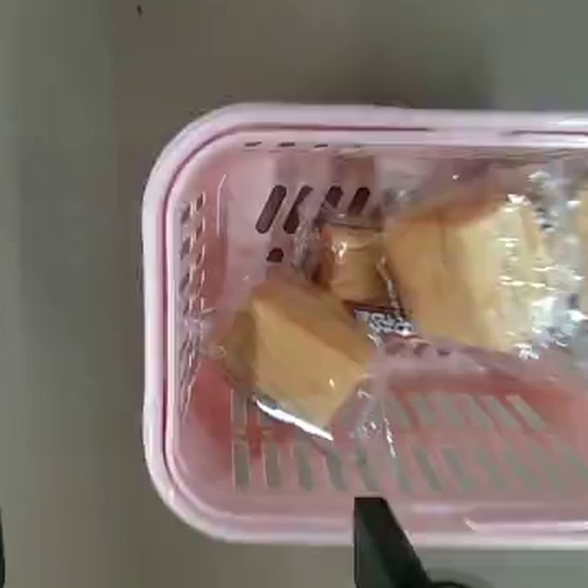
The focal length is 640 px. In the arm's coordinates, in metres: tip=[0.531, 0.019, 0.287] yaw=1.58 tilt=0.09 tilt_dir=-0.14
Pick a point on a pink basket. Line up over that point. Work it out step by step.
Pink basket: pixel (503, 462)
Spot straight below the gripper: (211, 283)
Gap right in the image ≈ 0.164 m
Gap up in the image ≈ -0.087 m
Image right, in the arm's axes = (cos(yaw), sin(yaw)) = (cos(1.58), sin(1.58)) = (-0.009, 1.000)
Image up, in the arm's axes = (-sin(yaw), cos(yaw)) = (-1.000, -0.009)
Move = gap right × image right + gap up × image up = 0.164 × (-0.009, 1.000) + (-0.087) × (-1.000, -0.009) = (0.086, 0.165) m
Target = tip + move = (0.531, 0.019) + (0.086, 0.165) = (0.617, 0.184) m
Length of the move = √(0.086² + 0.165²) = 0.186 m
Lined up before the move (within 0.02 m)? 0.186 ≥ 0.02, so no
